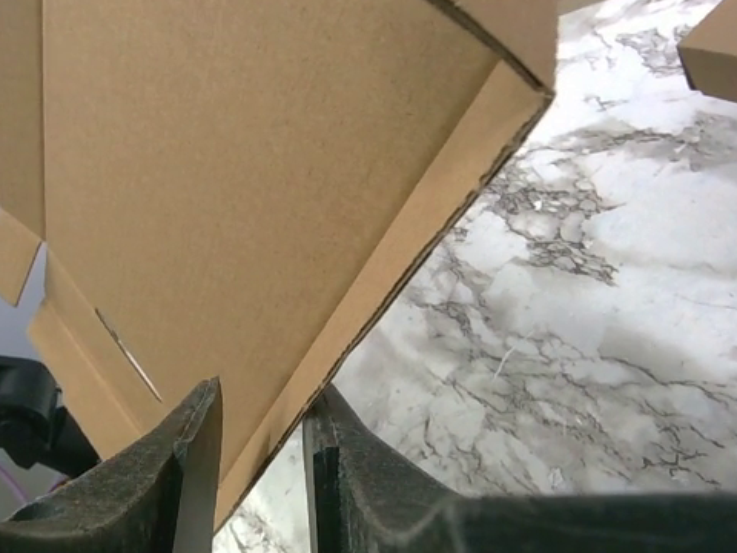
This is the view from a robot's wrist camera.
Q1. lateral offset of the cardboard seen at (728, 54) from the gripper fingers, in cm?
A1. 19.6 cm to the right

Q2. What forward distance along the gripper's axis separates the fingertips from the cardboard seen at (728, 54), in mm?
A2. roughly 163 mm

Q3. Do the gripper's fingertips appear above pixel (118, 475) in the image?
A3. yes

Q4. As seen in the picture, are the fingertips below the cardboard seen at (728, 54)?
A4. yes

